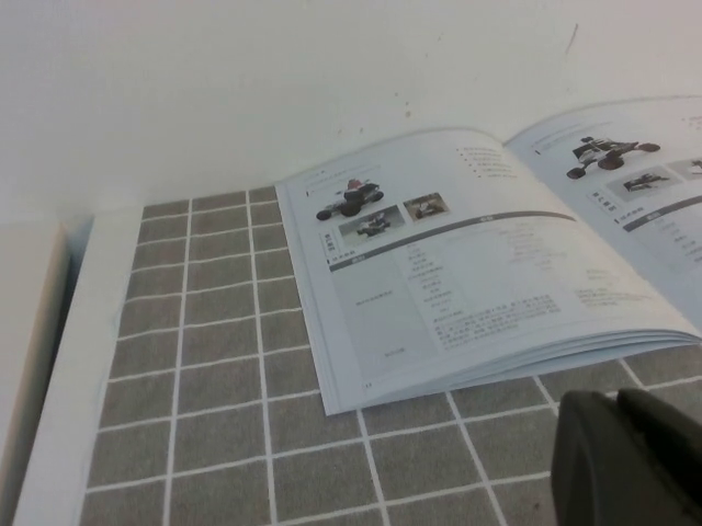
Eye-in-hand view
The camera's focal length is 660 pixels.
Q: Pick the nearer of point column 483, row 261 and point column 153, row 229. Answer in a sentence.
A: That would be point column 483, row 261.
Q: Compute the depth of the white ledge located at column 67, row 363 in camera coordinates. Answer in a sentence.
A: The white ledge located at column 67, row 363 sits about 40.3 cm away.
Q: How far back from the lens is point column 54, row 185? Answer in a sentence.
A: The depth is 53.7 cm.
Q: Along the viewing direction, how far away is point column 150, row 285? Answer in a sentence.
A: It's 46.5 cm away.
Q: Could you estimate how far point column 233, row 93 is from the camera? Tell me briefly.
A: Depth: 52.4 cm.
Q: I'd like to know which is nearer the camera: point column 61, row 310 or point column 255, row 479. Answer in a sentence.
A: Point column 255, row 479 sits closer.
